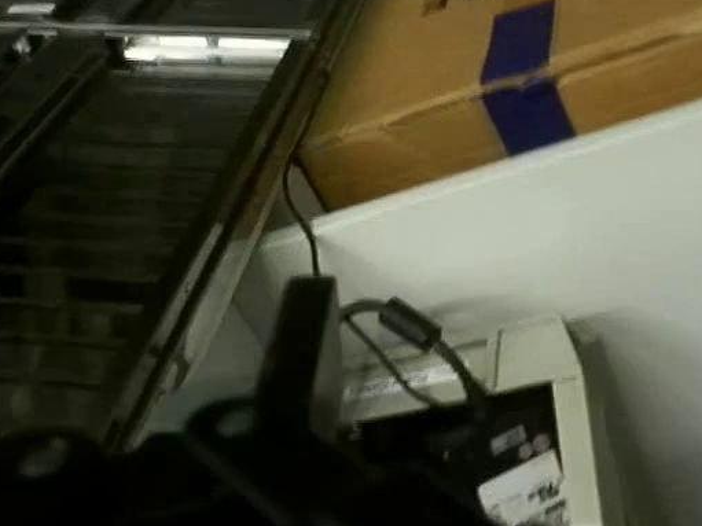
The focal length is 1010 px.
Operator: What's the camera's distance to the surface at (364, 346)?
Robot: It's about 25.3 inches away.
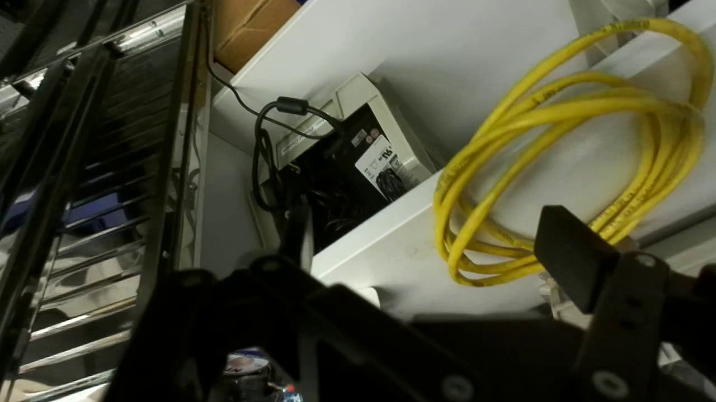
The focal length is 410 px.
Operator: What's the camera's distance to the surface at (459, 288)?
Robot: It's about 12.0 inches away.
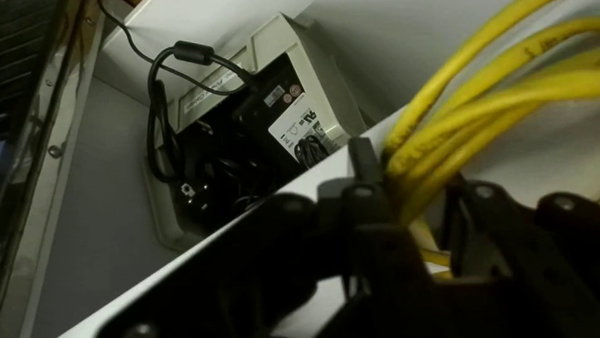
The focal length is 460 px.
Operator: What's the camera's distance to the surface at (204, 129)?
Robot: It's about 19.1 inches away.
